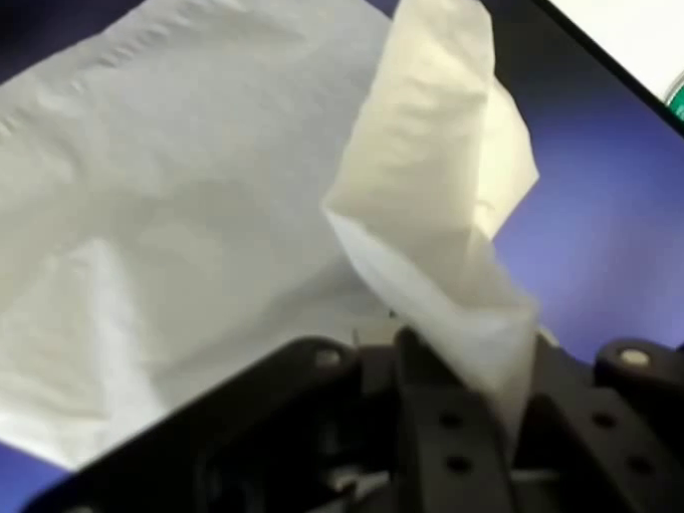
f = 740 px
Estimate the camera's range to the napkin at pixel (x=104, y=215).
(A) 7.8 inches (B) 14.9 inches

A

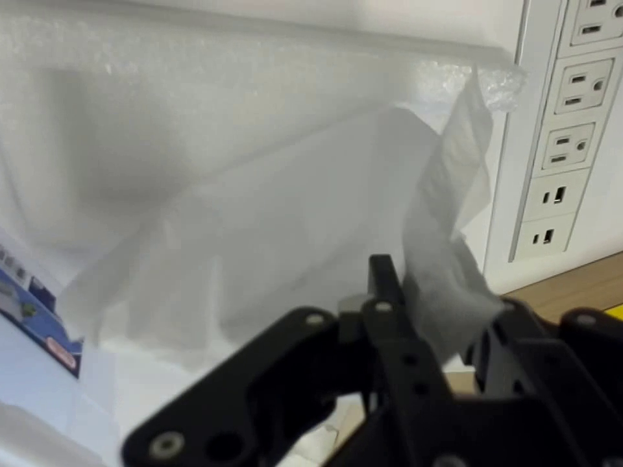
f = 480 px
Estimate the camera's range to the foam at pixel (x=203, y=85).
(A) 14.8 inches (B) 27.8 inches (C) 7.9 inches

C

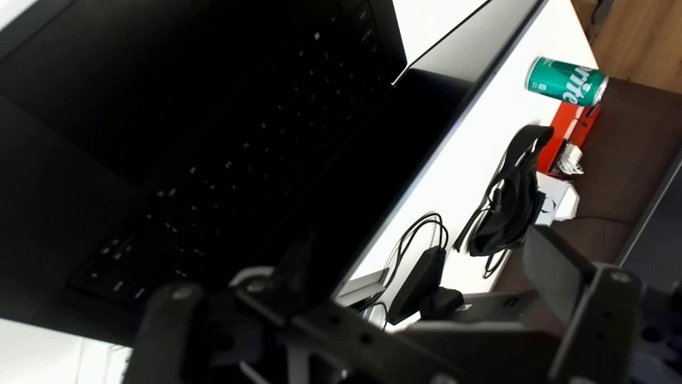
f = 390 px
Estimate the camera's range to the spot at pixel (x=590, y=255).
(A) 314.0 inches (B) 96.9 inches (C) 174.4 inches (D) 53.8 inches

D

